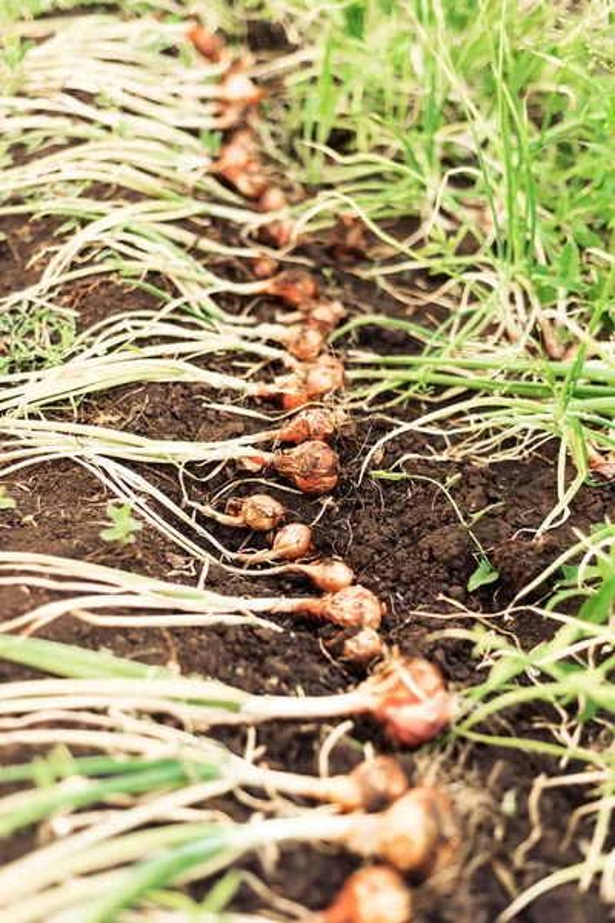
**Question:** To pick up the brown onion bulb at (411,700), how wide is it across? Roughly is fine. Reply in plain English.
**Answer:** It's about 5 cm across.

**Question:** depth from camera for the brown onion bulb at (411,700)
Roughly is fine. Reply in plain English.
**Answer:** The depth is 80 cm.

